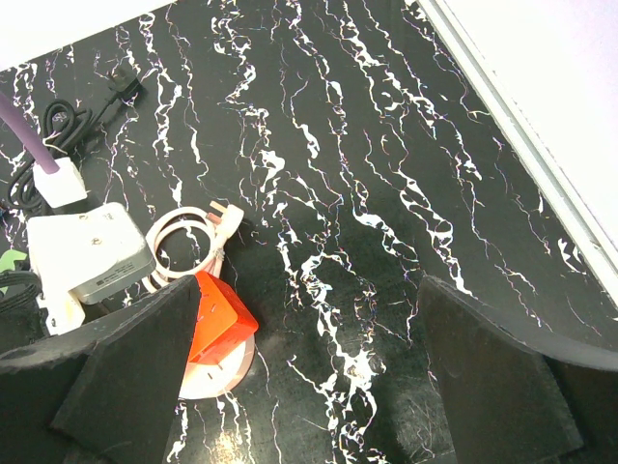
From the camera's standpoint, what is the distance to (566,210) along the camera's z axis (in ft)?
1.268

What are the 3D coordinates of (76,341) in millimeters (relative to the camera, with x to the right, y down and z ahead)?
(-53, 24, 84)

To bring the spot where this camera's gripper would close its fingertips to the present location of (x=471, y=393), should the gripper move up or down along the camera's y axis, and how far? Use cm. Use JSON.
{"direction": "down", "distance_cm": 2.3}

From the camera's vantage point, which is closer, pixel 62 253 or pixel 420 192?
pixel 62 253

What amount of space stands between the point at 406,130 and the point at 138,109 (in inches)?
14.59

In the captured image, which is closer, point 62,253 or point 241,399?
point 62,253

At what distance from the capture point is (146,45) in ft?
1.883

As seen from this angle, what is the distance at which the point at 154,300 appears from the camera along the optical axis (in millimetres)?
116

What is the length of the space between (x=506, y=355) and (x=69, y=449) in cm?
9.1

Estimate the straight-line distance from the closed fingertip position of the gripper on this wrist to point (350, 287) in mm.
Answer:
252

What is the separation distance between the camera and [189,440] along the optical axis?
0.370m

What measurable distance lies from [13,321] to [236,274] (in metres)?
0.231

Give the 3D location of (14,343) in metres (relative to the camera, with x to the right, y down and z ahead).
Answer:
(-0.160, 0.058, 0.201)

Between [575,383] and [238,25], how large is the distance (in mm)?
618

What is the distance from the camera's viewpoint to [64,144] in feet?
1.653

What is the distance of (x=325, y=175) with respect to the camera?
44.5cm

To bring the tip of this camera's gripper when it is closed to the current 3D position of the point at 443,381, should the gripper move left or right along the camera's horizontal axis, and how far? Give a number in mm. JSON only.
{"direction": "right", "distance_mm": 45}

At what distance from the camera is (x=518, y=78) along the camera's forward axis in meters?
0.443

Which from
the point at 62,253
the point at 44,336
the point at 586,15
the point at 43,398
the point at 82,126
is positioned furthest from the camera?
the point at 82,126

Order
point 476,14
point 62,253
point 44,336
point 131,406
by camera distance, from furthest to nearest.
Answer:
point 476,14 > point 44,336 > point 62,253 > point 131,406

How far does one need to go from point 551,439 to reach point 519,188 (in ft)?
1.273

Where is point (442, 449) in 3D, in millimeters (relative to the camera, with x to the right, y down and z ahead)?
(115, 189, 333)

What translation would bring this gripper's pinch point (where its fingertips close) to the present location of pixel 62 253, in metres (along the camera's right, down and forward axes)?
(-0.118, -0.011, 0.029)

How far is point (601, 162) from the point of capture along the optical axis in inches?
14.66

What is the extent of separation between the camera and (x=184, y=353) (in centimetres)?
13.2

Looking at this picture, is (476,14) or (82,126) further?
(82,126)

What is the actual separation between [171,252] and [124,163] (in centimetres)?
15.5
